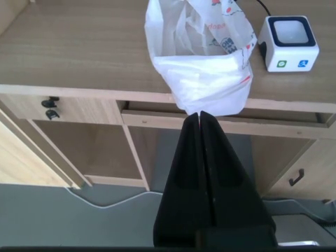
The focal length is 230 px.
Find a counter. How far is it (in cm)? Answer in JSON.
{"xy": [57, 42], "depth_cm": 52.6}
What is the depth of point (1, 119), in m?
0.563
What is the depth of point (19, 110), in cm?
54.2
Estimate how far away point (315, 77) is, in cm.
47.1
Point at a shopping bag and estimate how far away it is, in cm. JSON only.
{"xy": [201, 63], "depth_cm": 35.7}
